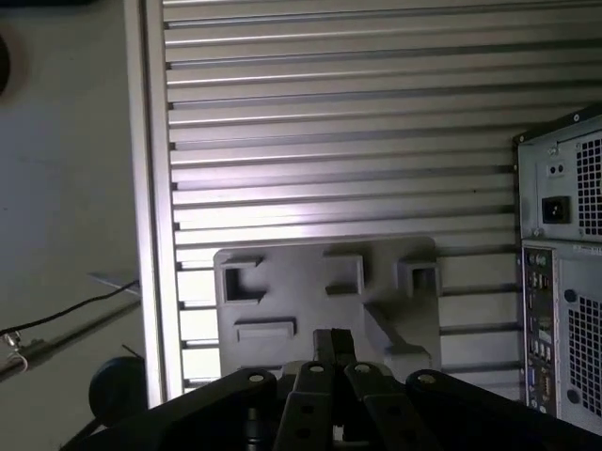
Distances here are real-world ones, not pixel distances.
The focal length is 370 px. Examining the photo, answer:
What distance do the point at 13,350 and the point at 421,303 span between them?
1.600ft

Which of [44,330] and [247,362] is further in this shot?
[44,330]

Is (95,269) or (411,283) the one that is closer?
(411,283)

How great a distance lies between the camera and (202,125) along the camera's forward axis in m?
0.367

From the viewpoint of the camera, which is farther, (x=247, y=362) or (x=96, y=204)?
(x=96, y=204)

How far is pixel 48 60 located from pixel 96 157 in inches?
13.29

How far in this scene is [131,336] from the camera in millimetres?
1189

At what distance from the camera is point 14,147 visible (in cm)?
117.0

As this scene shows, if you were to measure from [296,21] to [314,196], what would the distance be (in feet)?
0.565

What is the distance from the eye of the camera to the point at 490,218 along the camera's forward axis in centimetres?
36.4

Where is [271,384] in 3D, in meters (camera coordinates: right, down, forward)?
(-0.009, 0.045, 0.108)

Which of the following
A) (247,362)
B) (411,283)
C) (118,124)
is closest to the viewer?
(411,283)

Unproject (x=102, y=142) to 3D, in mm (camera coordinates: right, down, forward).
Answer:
(-631, -276, 1166)

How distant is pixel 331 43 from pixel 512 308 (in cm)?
31.6

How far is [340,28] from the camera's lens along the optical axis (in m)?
0.360

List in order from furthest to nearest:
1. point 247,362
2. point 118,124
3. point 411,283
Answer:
point 118,124 > point 247,362 > point 411,283

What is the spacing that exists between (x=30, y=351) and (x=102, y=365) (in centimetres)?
83.1

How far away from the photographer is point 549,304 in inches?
12.56

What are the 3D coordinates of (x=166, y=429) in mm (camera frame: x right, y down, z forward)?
(-30, 44, 81)

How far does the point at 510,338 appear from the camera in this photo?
0.367 m

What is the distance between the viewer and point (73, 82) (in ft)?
3.805

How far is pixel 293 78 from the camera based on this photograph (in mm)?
363

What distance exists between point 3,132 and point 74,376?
0.814 meters
